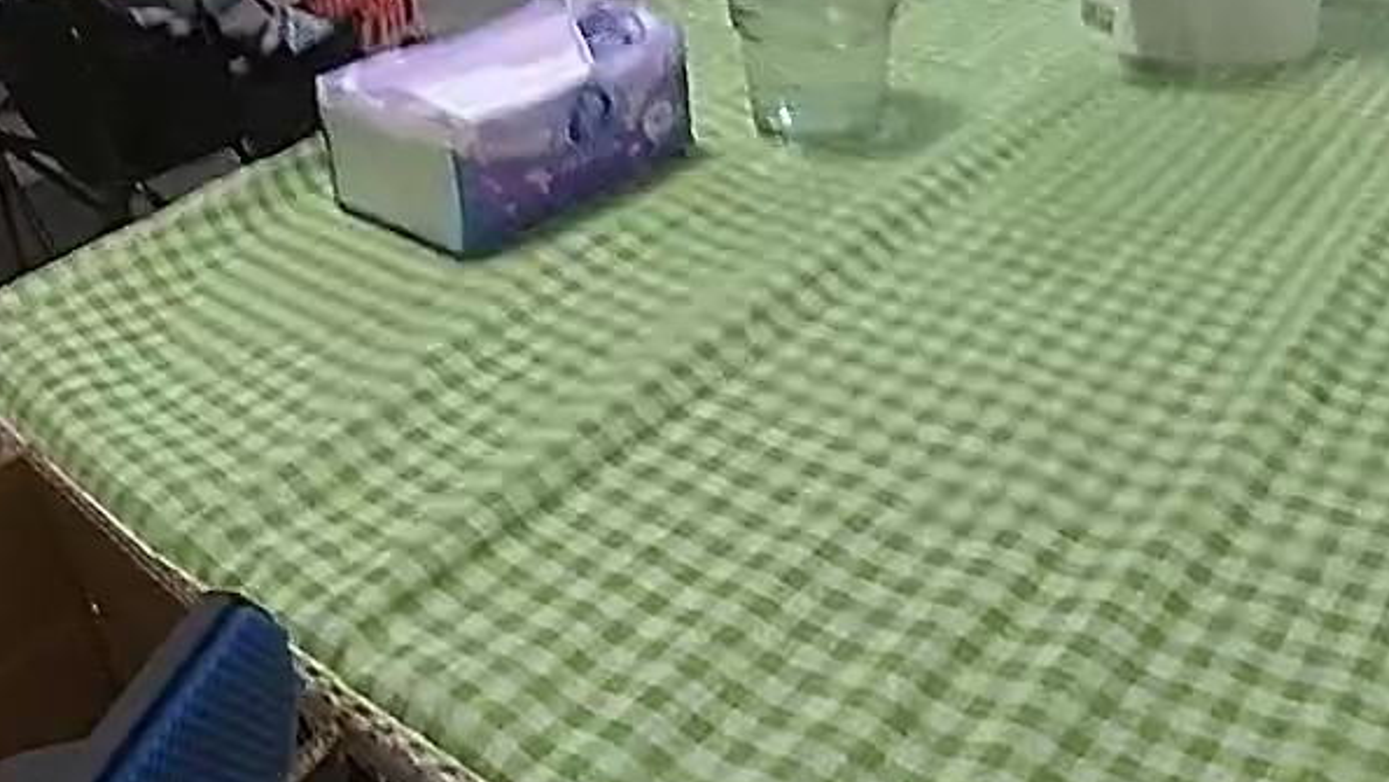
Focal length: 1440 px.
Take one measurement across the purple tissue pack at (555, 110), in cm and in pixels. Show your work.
Physical size ≈ 16.2 cm
Opposite edges: (335, 187), (684, 66)
Size in the image = √((684 - 335)² + (187 - 66)²) = 369 px
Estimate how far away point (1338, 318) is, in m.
0.491
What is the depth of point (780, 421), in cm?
44.9
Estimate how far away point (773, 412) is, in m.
0.455
